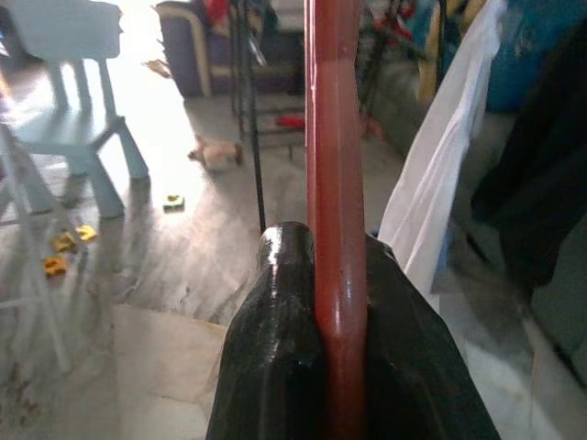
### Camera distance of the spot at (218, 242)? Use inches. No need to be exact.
~47 inches.

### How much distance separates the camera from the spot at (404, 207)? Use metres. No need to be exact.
~0.63 metres.

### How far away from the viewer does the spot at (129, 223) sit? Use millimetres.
~1234 millimetres.

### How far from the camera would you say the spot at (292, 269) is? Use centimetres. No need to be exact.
~7 centimetres.

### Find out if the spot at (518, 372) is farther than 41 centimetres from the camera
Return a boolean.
True

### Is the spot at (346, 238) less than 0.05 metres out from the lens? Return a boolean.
False

